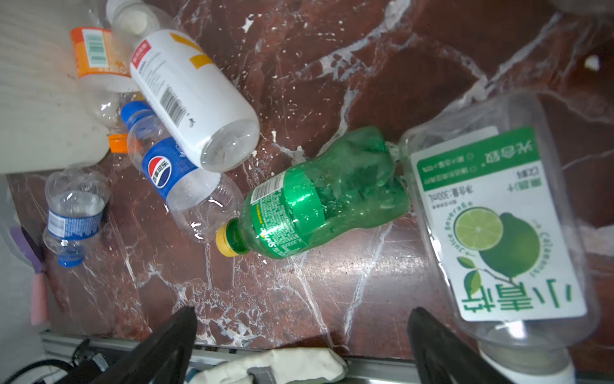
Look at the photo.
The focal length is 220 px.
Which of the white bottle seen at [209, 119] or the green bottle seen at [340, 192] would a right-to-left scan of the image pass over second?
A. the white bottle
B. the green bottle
A
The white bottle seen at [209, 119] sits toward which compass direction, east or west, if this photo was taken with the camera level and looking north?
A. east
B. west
B
